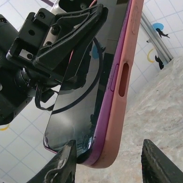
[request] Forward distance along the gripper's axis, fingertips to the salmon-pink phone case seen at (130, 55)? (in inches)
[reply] About 1.5 inches.
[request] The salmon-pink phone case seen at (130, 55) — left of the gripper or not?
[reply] No.
